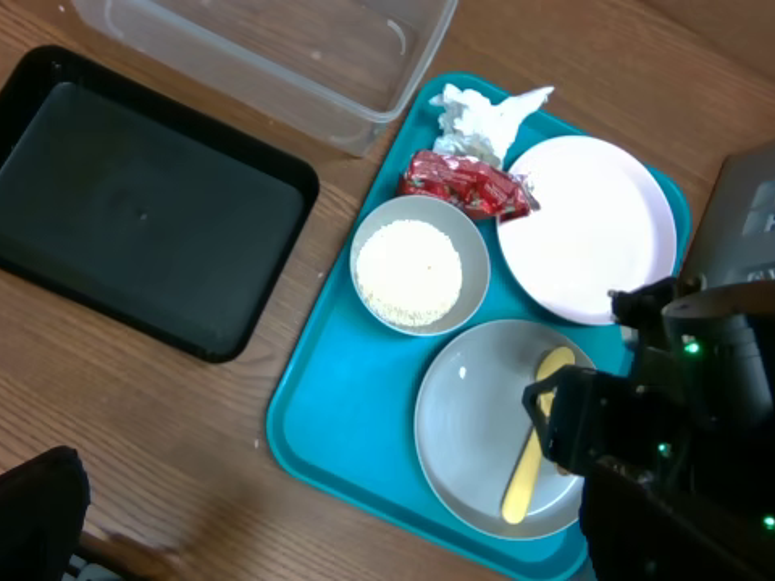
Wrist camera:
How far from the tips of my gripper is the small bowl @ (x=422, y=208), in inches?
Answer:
15.2in
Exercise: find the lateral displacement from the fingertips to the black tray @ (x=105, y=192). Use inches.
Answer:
7.9in to the left
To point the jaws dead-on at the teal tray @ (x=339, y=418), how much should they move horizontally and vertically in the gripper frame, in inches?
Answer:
0.1in to the right and 8.8in down
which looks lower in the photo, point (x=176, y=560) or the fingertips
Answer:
point (x=176, y=560)
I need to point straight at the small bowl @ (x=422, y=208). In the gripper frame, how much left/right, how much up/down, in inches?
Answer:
3.0in to the right and 2.5in down
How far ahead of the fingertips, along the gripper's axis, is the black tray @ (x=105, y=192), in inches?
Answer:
14.9in
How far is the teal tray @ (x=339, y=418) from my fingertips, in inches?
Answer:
14.3in
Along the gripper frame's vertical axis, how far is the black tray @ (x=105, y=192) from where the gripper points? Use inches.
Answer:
2.0in down
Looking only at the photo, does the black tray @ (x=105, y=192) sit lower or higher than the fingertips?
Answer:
higher
